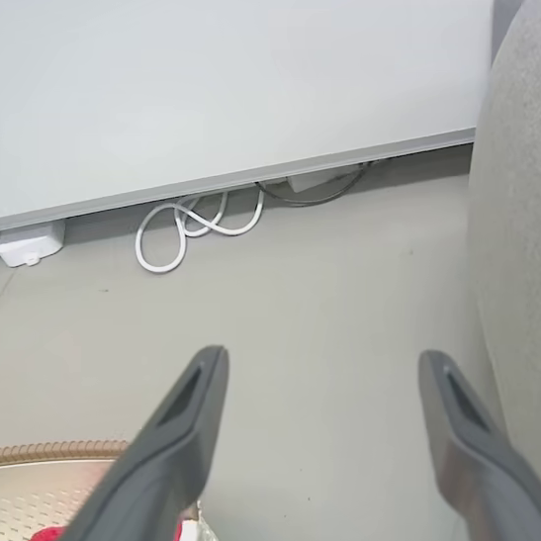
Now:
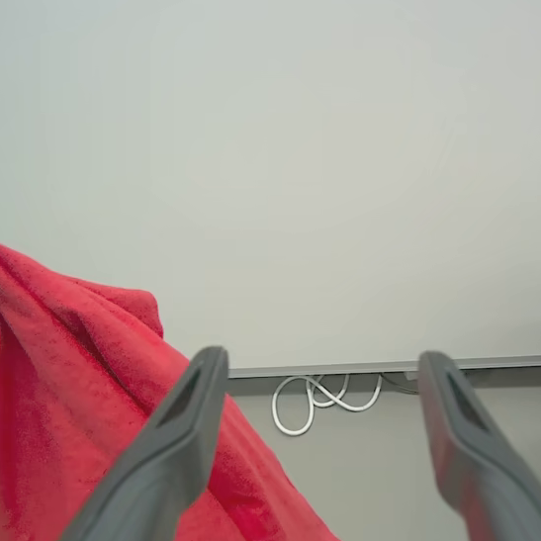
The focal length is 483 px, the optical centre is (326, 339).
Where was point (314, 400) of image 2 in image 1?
[185, 229]
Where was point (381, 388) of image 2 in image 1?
[263, 204]
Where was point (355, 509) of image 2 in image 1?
[238, 341]
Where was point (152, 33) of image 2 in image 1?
out of view
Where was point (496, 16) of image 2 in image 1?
out of view
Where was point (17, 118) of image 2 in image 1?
out of view
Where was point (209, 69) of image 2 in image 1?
out of view
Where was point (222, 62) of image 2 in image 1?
out of view
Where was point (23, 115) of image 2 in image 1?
out of view
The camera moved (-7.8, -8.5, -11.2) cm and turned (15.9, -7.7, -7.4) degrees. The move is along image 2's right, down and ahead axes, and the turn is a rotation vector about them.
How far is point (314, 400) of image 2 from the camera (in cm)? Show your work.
In image 1: (185, 229)
Lens distortion: small
With the camera's turn undone = (185, 229) rotated by (-15.9, 7.7, 7.4) degrees = (262, 354)
Shift in x = 262 − 314 = -52 px
Pixels from centre = 262 − 326 = -64 px
Depth = (focal length × move right − pixels from centre × move ahead) / shift = (483 × (-7.8) − (-64) × (-11.2)) / (-52) = (-3767.4 − 716.8) / (-52) = -4484.2 / (-52) = 86.2 cm
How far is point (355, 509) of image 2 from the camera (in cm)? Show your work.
In image 1: (238, 341)
Lens distortion: small
With the camera's turn undone = (238, 341) rotated by (-15.9, 7.7, 7.4) degrees = (294, 470)
Shift in x = 294 − 355 = -61 px
Pixels from centre = 294 − 326 = -32 px
Depth = (focal length × move right − pixels from centre × move ahead) / shift = (483 × (-7.8) − (-32) × (-11.2)) / (-61) = (-3767.4 − 358.4) / (-61) = -4125.8 / (-61) = 67.6 cm
